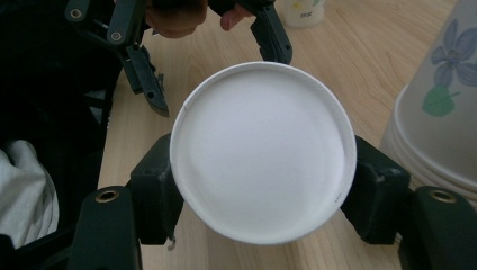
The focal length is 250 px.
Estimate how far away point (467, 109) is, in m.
0.08
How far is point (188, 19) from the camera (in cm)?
19.5
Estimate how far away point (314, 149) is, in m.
0.08
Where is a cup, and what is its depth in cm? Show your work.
Position in the image: (264, 152)
Opposite edges: (170, 153), (356, 153)
Span in pixels = 356 − 170 = 186 px
Real span ≈ 5.7 cm
Distance = focal length × real span ÷ span in pixels = 250 × 5.7 ÷ 186 = 7.7 cm
